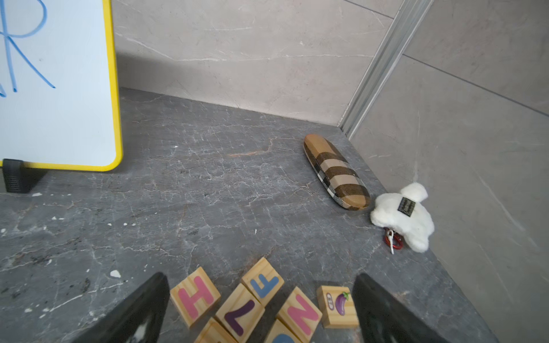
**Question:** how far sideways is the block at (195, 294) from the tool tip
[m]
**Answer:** Left: 0.057m

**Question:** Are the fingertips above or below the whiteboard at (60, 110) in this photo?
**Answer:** Below

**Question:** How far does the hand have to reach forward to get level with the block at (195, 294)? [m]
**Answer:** 0.035m

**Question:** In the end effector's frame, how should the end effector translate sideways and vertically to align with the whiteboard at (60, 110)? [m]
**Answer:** Left: 0.200m and up: 0.055m

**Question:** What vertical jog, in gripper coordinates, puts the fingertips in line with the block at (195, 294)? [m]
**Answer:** Down: 0.066m

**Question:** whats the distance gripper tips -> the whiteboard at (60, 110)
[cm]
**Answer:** 24.3cm

